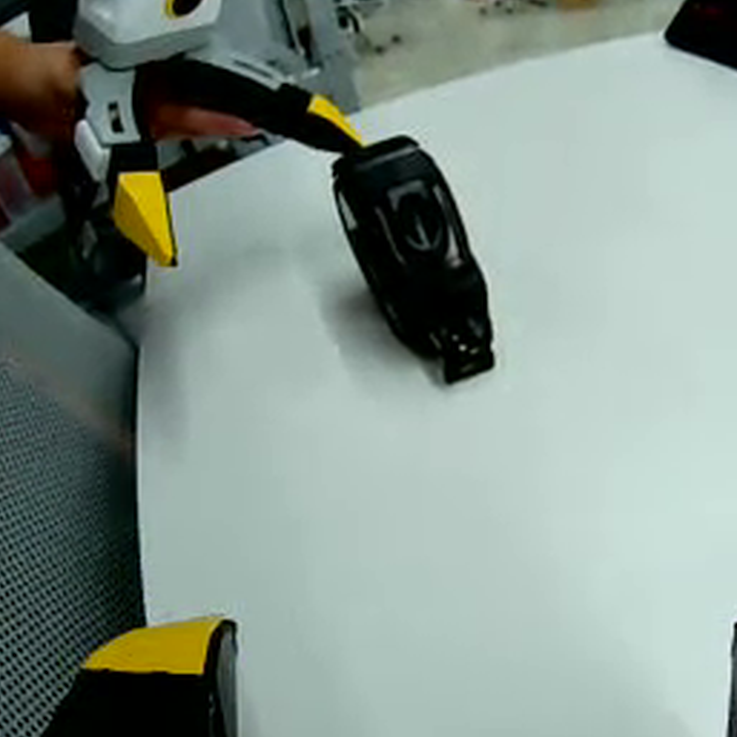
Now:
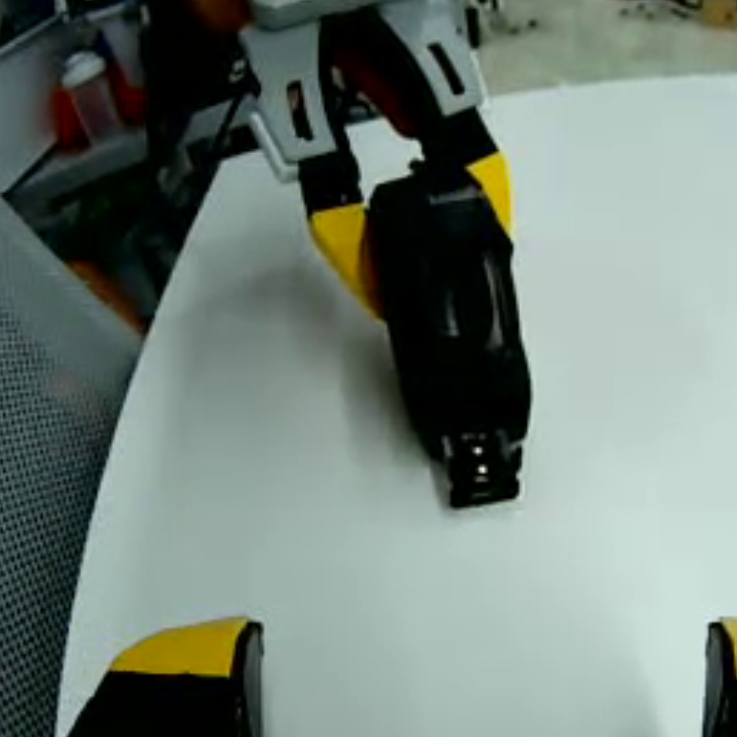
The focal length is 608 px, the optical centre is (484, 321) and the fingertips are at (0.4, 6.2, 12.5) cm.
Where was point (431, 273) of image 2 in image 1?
[400, 204]
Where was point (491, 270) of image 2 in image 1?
[441, 197]
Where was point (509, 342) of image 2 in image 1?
[461, 252]
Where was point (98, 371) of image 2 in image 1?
[104, 379]
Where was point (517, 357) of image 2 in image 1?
[469, 262]
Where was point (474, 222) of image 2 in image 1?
[419, 166]
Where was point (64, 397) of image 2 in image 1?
[82, 402]
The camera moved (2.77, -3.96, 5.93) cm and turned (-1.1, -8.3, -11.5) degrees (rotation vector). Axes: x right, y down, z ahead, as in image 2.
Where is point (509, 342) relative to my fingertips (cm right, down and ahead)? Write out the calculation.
In image 1: (461, 252)
Lens distortion: small
Without the rotation = (461, 252) rotated by (1.1, 8.3, 11.5) degrees = (564, 245)
Disparity in y = 245 - 342 = -97 px
Pixels from centre = 245 - 321 = -76 px
Depth = (focal length * move down - pixels from centre * move ahead) / disparity = (608 * (-3.96) - (-76) * 5.93) / (-97) = (-2407.68 - (-450.68)) / (-97) = -1957 / (-97) = 20.2 cm
Right of the camera = (x - centre x) * depth / focal length = (509 - 484) * 20.2 / 608 = 0.8 cm
Down from the camera = (y - centre y) * depth / focal length = (342 - 321) * 20.2 / 608 = 0.7 cm
Offset = (right, down, depth) - fingertips = (0.8, 0.7, 20.2) - (0.4, 6.2, 12.5) = (0.4, -5.5, 7.7) cm
Would the fingertips close on that exact spot? no
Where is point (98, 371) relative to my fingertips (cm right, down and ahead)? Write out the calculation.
In image 1: (104, 379)
Lens distortion: noticeable, but triangulation still works here
Without the rotation = (104, 379) rotated by (1.1, 8.3, 11.5) degrees = (214, 301)
Disparity in x = 214 - 98 = 116 px
Pixels from centre = 214 - 484 = -270 px
Depth = (focal length * move right - pixels from centre * move ahead) / disparity = (608 * 2.77 - (-270) * 5.93) / 116 = (1684.16 - (-1601.1)) / 116 = 3285.26 / 116 = 28.3 cm
Right of the camera: about -21.0 cm
Down from the camera: about 2.7 cm
Offset = (right, down, depth) - fingertips = (-21.0, 2.7, 28.3) - (0.4, 6.2, 12.5) = (-21.4, -3.5, 15.8) cm
Would the fingertips close on that exact spot? no
